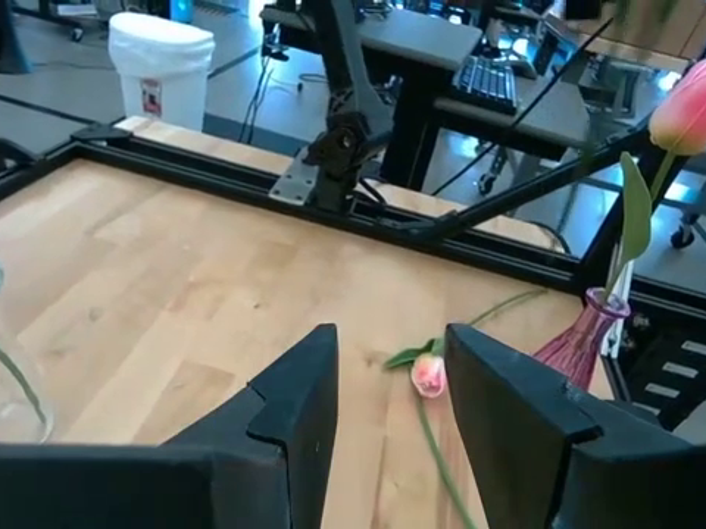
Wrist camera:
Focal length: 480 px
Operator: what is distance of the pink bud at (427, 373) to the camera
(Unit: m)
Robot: 0.474 m.
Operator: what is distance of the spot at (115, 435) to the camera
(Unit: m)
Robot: 0.363 m.
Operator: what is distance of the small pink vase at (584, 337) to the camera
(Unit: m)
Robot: 0.395 m.
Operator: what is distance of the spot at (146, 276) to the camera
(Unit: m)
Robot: 0.515 m.
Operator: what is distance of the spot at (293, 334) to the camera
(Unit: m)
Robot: 0.493 m.
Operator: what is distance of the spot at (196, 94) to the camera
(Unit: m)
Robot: 2.589 m.
